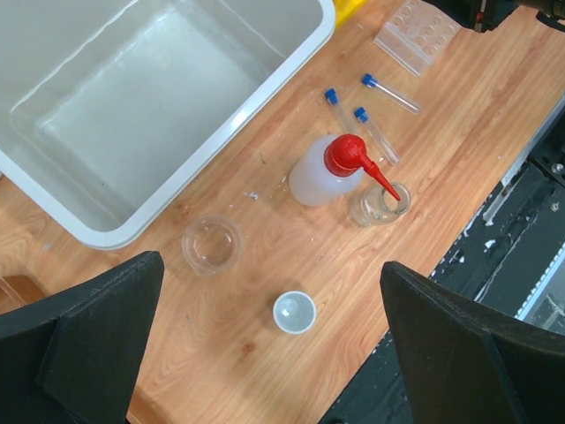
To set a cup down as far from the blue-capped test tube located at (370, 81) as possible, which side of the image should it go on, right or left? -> left
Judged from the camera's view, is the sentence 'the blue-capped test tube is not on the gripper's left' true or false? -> true
